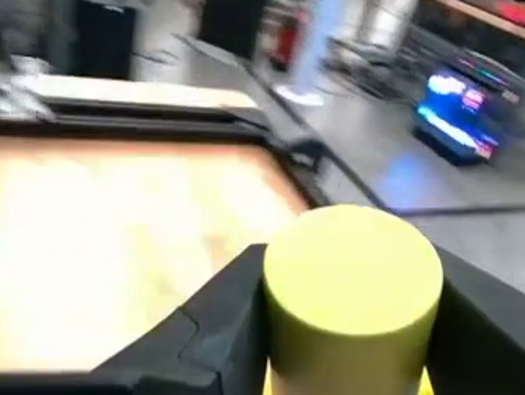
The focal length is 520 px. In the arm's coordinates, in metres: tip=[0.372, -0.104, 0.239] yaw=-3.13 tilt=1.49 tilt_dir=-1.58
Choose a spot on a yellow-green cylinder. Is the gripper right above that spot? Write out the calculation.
Yellow-green cylinder: at (352, 265)
Spot straight below the gripper: below the picture
Error right in the picture ≈ -0.005 m
Error up in the picture ≈ -0.022 m (as if seen from straight overhead; perspective puts the point's pixel above the landing spot)
Picture right, in the arm's axes = (cos(yaw), sin(yaw)) = (cos(-3.13), sin(-3.13)) = (-1.000, -0.012)
Picture up, in the arm's axes = (-sin(yaw), cos(yaw)) = (0.012, -1.000)
Move = error right × picture right + error up × picture up = -0.005 × (-1.000, -0.012) + (-0.022) × (0.012, -1.000) = (0.005, 0.022) m
New position = tip + move = (0.372, -0.104) + (0.005, 0.022) = (0.377, -0.082) m
Distance to move = √(0.005² + 0.022²) = 0.023 m
Lined up (within 0.02 m)? 0.023 ≥ 0.02, so no
